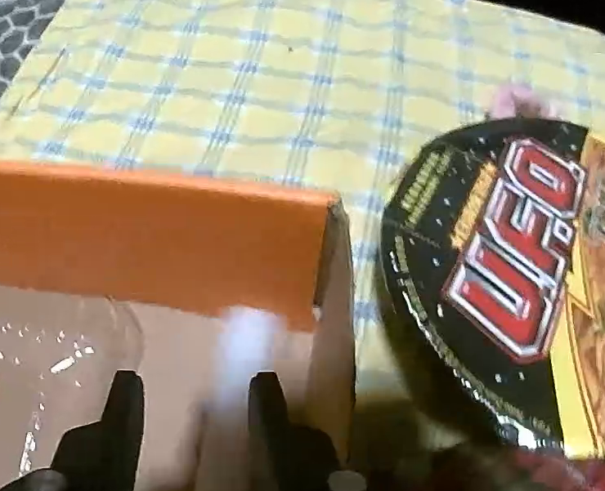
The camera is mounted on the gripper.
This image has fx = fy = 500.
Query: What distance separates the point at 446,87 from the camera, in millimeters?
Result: 295
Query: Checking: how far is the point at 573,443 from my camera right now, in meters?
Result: 0.135
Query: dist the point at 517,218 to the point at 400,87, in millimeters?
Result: 132
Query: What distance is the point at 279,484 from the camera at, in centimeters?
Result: 8.1
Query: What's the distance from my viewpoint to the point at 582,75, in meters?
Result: 0.310
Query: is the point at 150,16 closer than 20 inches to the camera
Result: yes
